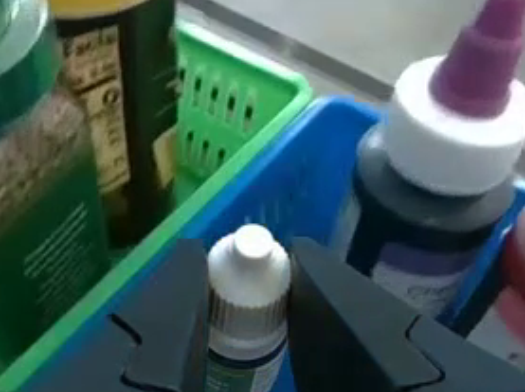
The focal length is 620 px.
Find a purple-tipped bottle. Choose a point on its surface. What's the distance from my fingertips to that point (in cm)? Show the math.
Where the fingertips would meet: pixel (260, 271), depth ≈ 10.9 cm
Purple-tipped bottle: pixel (433, 192), depth ≈ 12.7 cm
Ahead = object depth − fingertip depth = 12.7 − 10.9 = 1.8 cm
Right of the fingertips ≈ 3.7 cm
Down from the fingertips ≈ -1.3 cm
Total distance = √(ahead² + right² + down²) = √(1.8² + 3.7² + (-1.3)²) = 4.3 cm
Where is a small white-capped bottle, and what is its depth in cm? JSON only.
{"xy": [247, 258], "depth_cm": 9.4}
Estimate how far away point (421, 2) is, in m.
1.915
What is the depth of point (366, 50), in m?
1.737
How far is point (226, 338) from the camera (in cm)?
10.2
